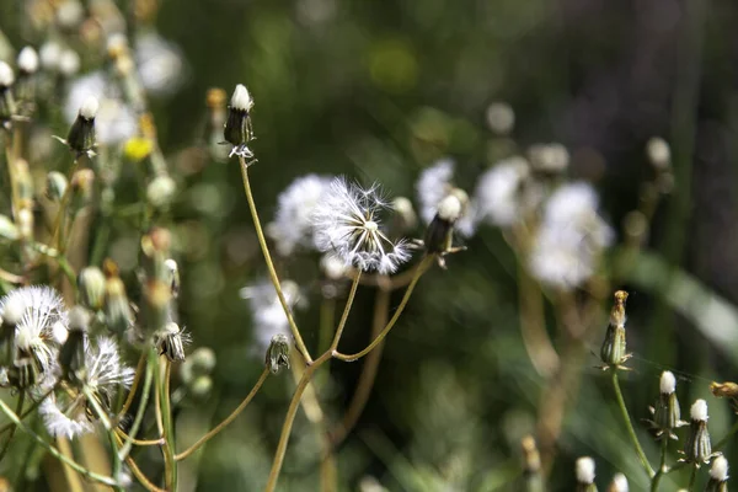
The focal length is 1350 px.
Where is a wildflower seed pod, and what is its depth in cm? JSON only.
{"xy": [615, 335], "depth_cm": 28.3}
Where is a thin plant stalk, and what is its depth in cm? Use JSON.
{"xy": [268, 262], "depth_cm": 27.0}
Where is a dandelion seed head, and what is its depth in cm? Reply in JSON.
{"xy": [356, 228], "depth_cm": 28.7}
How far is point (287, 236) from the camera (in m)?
0.355
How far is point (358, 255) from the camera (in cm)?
28.3
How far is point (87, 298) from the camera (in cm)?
25.9
